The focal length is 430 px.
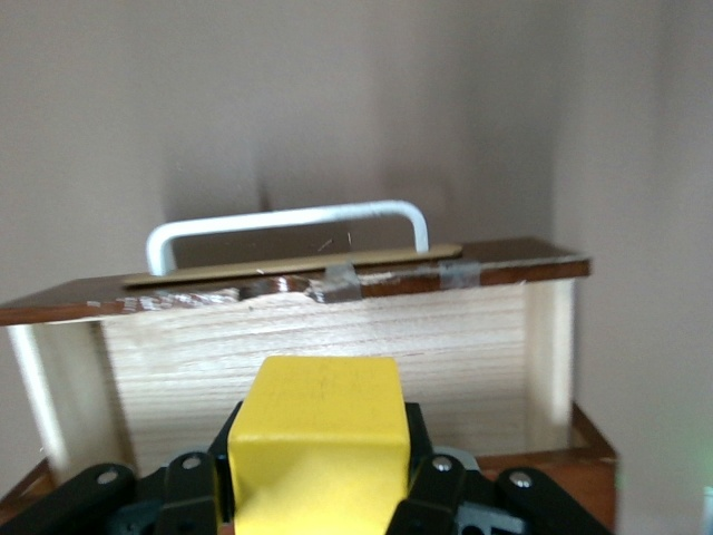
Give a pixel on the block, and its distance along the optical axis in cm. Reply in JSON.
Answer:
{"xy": [319, 441], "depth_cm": 11.7}

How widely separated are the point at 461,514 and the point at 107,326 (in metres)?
0.291

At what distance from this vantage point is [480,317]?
11.66 inches

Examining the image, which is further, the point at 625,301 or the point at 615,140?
the point at 625,301

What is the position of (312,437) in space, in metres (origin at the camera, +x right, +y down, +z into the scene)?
(-0.013, 0.046, 0.117)

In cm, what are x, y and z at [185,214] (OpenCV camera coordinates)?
(-16.5, -5.2, 40.8)

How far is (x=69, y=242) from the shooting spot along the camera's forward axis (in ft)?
1.366

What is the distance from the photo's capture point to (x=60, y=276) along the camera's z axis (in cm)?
42.5

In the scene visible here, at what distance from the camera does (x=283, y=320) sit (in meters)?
0.302

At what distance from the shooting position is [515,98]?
0.377 m

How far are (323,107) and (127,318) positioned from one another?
23.5 cm

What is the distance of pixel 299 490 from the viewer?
0.122 metres

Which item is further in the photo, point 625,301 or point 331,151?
point 625,301

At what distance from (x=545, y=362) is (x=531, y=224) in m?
0.180

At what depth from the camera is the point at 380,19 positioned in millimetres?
363

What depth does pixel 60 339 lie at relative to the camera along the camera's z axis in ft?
0.888

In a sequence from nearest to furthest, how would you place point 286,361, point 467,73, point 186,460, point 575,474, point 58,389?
point 186,460
point 286,361
point 575,474
point 58,389
point 467,73

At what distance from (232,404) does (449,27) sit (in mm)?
353
